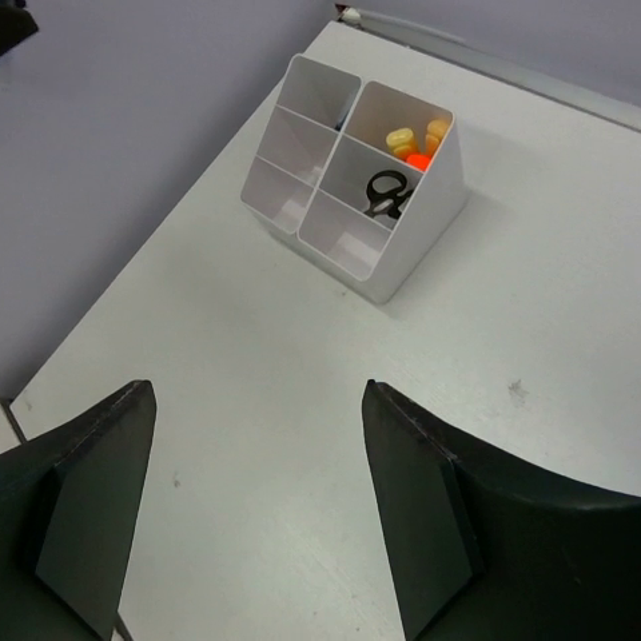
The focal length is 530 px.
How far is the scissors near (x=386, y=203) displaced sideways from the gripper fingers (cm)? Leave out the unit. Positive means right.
12.3
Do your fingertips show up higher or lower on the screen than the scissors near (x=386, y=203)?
lower
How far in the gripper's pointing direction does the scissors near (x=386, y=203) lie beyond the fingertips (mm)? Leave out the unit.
332
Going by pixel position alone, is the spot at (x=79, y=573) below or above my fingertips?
below
